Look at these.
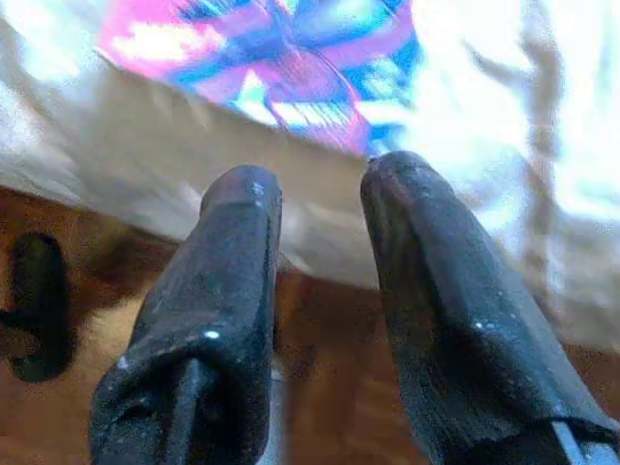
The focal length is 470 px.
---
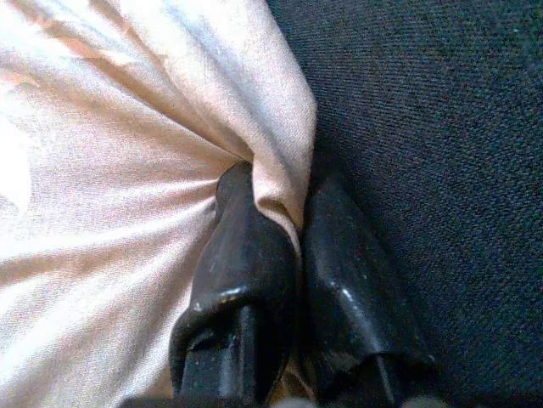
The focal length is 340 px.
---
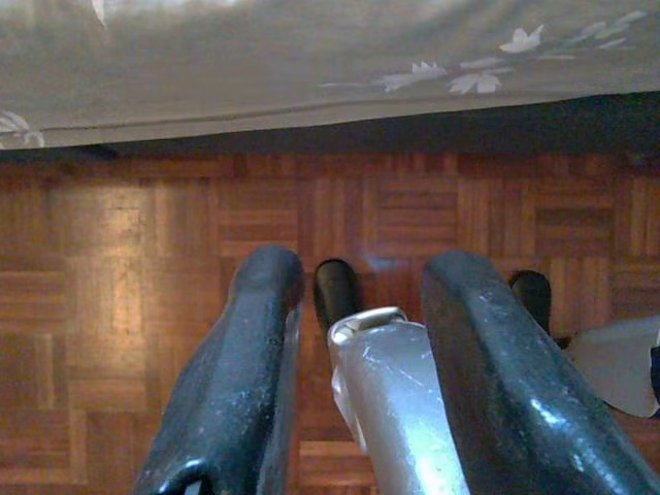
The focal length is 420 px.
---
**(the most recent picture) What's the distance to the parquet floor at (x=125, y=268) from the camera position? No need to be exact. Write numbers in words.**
sixty-seven centimetres

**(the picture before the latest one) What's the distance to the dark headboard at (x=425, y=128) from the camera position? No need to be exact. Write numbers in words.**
eight centimetres

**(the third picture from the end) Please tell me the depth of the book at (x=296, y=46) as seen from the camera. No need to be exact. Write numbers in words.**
twenty-three centimetres

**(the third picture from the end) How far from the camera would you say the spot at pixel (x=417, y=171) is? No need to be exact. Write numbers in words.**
eight centimetres

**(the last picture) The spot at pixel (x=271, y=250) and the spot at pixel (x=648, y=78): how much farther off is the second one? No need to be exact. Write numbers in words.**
twenty-five centimetres

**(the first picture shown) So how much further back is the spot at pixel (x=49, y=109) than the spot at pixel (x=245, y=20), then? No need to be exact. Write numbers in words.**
four centimetres

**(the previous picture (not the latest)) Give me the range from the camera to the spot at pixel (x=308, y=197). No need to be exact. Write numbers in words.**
seven centimetres

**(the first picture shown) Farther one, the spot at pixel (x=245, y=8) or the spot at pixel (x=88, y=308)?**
the spot at pixel (x=88, y=308)

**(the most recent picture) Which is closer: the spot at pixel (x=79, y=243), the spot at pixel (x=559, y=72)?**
the spot at pixel (x=559, y=72)

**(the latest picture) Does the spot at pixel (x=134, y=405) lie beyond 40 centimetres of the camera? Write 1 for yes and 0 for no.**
1

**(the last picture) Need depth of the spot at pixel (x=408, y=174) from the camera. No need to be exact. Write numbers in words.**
sixty-six centimetres

